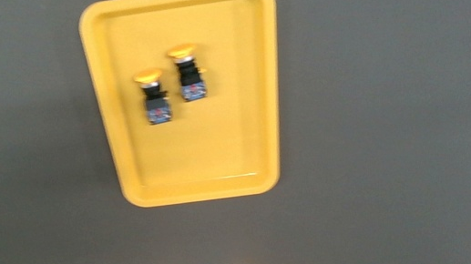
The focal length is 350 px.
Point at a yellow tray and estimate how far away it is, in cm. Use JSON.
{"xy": [217, 149], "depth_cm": 60.3}
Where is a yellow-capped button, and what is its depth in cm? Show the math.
Pixel: (150, 75)
Opposite edges: (134, 79), (161, 73)
Span in the image = √((161 − 134)² + (79 − 73)²) = 28 px
True span ≈ 4.2 cm
Distance = focal length × true span / span in the image = 350 × 4.2 / 28 = 52.5 cm
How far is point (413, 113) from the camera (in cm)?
57.4
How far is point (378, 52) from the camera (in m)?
0.53
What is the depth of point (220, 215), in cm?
66.9
